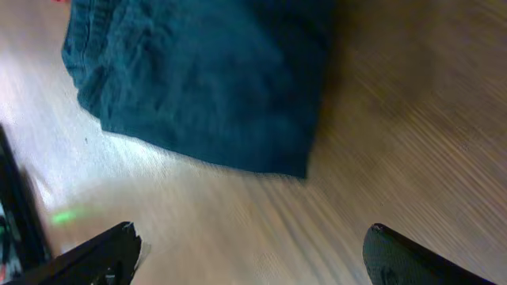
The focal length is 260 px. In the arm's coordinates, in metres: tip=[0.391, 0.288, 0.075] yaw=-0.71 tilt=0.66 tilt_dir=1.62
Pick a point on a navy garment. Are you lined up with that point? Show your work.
Navy garment: at (187, 97)
Spot straight below the gripper: (312, 198)
Error right in the image ≈ -0.066 m
Error up in the image ≈ 0.065 m
Image right, in the arm's axes = (cos(yaw), sin(yaw)) = (cos(-0.71), sin(-0.71)) = (0.758, -0.652)
Image up, in the arm's axes = (-sin(yaw), cos(yaw)) = (0.652, 0.758)
Move = error right · image right + error up · image up = -0.066 · (0.758, -0.652) + 0.065 · (0.652, 0.758) = (-0.008, 0.092) m
New position = tip + move = (0.391, 0.288) + (-0.008, 0.092) = (0.383, 0.380) m
Length of the move = √((-0.008)² + 0.092²) = 0.092 m
Lined up (within 0.02 m)? 0.092 ≥ 0.02, so no
